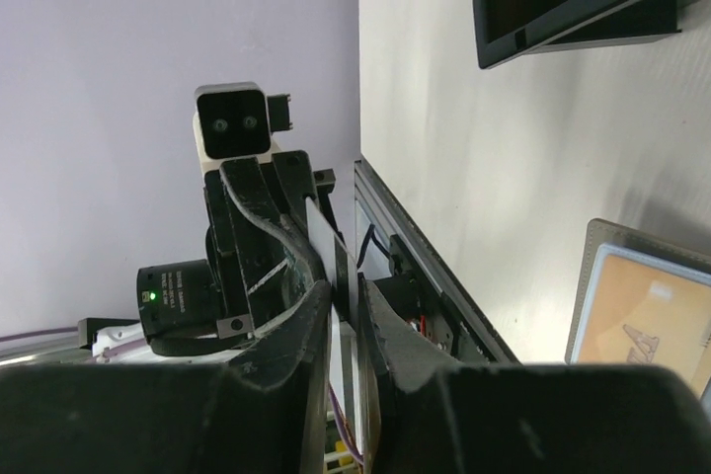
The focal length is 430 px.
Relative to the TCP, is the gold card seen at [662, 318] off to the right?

yep

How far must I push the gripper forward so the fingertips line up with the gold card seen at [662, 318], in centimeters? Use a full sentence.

The gripper's remaining advance to be level with the gold card seen at [662, 318] is 1.4 cm.

